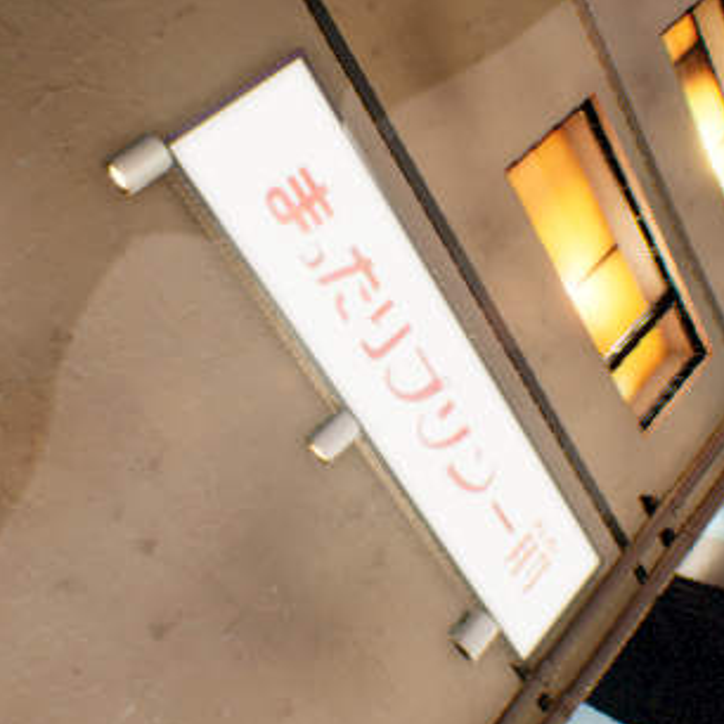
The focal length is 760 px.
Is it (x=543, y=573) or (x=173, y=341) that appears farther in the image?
(x=543, y=573)

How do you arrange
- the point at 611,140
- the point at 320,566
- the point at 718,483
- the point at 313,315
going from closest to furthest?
the point at 313,315, the point at 320,566, the point at 611,140, the point at 718,483

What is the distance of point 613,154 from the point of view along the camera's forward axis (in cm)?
878

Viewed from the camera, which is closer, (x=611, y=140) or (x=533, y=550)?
(x=533, y=550)

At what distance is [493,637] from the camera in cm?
797

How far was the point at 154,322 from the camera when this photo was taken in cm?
598

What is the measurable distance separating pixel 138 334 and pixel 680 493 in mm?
6526

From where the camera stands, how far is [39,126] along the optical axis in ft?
17.9

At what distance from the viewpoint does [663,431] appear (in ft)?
30.5

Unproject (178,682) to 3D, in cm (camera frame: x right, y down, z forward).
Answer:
(-151, 264, 623)

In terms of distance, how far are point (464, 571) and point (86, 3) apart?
234 inches

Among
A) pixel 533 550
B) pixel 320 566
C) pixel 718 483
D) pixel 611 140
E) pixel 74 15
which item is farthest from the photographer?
pixel 718 483

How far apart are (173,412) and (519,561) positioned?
3.95 m

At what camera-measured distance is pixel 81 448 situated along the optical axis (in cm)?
574

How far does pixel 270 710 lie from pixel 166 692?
101 centimetres

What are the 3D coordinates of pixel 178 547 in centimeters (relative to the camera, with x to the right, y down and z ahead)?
(-150, 152, 617)

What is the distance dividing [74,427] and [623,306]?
6.90m

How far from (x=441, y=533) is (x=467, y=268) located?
2.62 metres

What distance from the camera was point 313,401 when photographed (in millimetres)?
6759

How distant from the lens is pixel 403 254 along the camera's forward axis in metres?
6.91

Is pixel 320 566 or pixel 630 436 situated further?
pixel 630 436

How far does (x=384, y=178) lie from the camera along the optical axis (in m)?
7.04

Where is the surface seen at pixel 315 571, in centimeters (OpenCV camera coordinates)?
(-42, 190, 686)
